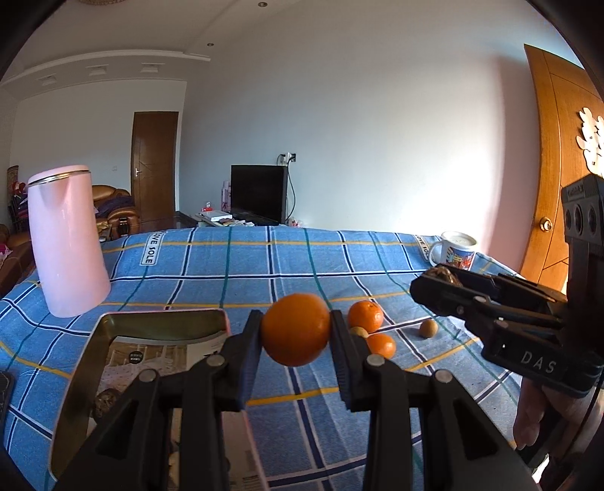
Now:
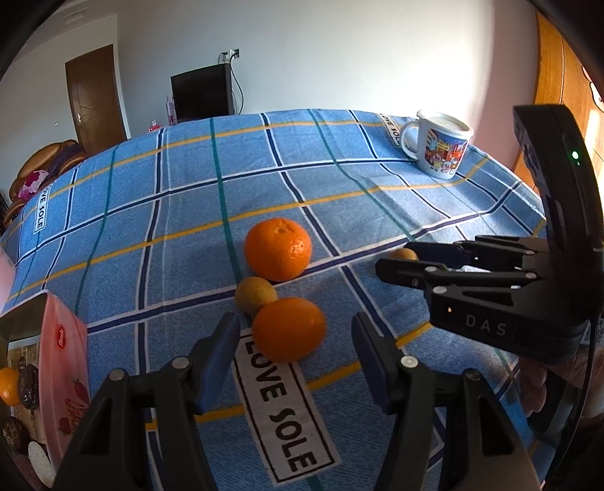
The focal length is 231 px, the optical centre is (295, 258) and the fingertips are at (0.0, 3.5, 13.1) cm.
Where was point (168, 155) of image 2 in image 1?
[276, 249]
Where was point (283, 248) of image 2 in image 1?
[372, 314]
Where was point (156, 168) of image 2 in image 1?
[267, 255]
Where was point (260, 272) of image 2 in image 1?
[361, 325]
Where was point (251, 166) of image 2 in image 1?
[334, 270]
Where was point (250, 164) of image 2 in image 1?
[333, 268]
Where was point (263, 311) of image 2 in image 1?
[367, 339]
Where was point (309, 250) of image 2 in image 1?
[381, 319]
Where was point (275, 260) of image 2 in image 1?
[368, 320]
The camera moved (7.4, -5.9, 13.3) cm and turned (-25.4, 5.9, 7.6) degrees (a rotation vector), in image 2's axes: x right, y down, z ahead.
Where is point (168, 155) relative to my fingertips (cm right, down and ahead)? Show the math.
Same point in image 1: (276, 249)
Lens distortion: too large to triangulate
Depth by eye ≈ 24.8 cm
Right of the camera ≈ -16.7 cm
Down from the camera ≈ -13.6 cm
Offset = (right, down, depth) - fingertips = (-16.7, -13.6, 24.8) - (0.0, 3.5, 13.1) = (-16.7, -17.1, 11.7) cm
Between the fingers? no
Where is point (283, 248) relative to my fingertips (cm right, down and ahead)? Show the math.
Same point in image 1: (372, 314)
Lens distortion: too large to triangulate
Depth by eye ≈ 14.4 cm
Right of the camera = (x - centre x) × depth / focal length = (283 - 295) × 14.4 / 231 = -0.7 cm
Down from the camera = (y - centre y) × depth / focal length = (248 - 258) × 14.4 / 231 = -0.6 cm
Offset = (right, down, depth) - fingertips = (-0.7, -0.6, 14.4) - (0.0, 3.5, 13.1) = (-0.7, -4.1, 1.3) cm
Between the fingers? no
